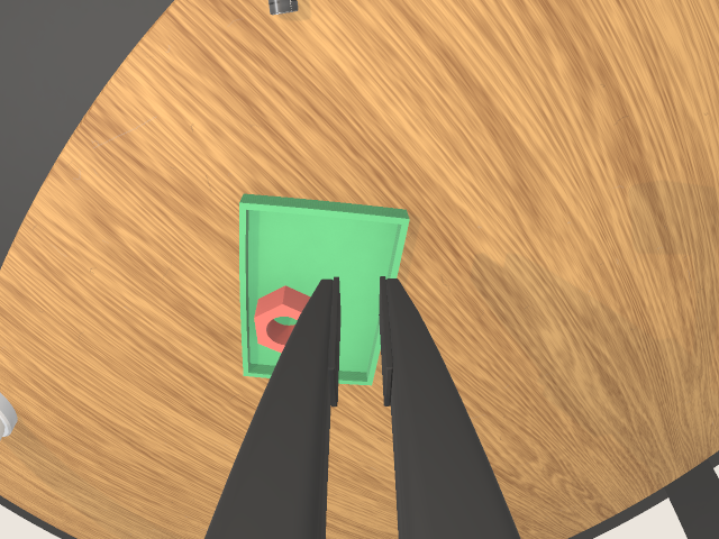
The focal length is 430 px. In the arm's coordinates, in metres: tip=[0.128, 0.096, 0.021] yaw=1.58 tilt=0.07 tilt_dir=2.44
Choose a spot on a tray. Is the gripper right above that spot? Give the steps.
Tray: at (310, 255)
Where the gripper would land: (349, 172)
Offset right in the image ≈ -0.025 m
Offset up in the image ≈ -0.053 m
Image right, in the arm's axes = (cos(yaw), sin(yaw)) = (cos(1.58), sin(1.58)) = (-0.009, 1.000)
Image up, in the arm's axes = (-sin(yaw), cos(yaw)) = (-1.000, -0.009)
Move = offset right * image right + offset up * image up = -0.025 * (-0.009, 1.000) + (-0.053) * (-1.000, -0.009) = (0.053, -0.025) m
New position = tip + move = (0.128, 0.096) + (0.053, -0.025) = (0.181, 0.071) m
Length of the move = sqrt(0.053^2 + (-0.025)^2) = 0.059 m
Lined up (within 0.02 m)? 0.059 >= 0.02, so no
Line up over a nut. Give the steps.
Nut: at (274, 308)
Where the gripper would land: (349, 172)
Offset right in the image ≈ -0.049 m
Offset up in the image ≈ -0.078 m
Image right, in the arm's axes = (cos(yaw), sin(yaw)) = (cos(1.58), sin(1.58)) = (-0.009, 1.000)
Image up, in the arm's axes = (-sin(yaw), cos(yaw)) = (-1.000, -0.009)
Move = offset right * image right + offset up * image up = -0.049 * (-0.009, 1.000) + (-0.078) * (-1.000, -0.009) = (0.078, -0.048) m
New position = tip + move = (0.128, 0.096) + (0.078, -0.048) = (0.206, 0.048) m
Length of the move = sqrt(0.078^2 + (-0.048)^2) = 0.092 m
Lined up already (within 0.02 m)? 0.092 >= 0.02, so no
